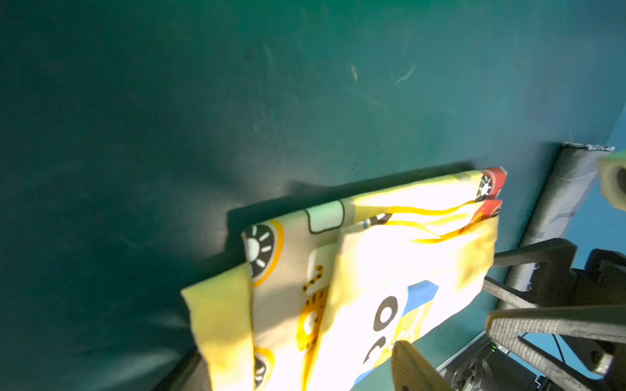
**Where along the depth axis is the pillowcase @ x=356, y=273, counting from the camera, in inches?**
About 4.2 in.

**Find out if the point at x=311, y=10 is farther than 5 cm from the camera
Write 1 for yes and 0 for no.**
1

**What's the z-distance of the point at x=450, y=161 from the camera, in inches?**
About 5.9 in.

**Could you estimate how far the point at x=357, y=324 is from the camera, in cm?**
About 11.9 cm.

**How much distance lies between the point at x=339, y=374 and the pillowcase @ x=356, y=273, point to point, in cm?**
About 5.7 cm.

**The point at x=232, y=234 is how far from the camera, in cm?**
About 8.4 cm.

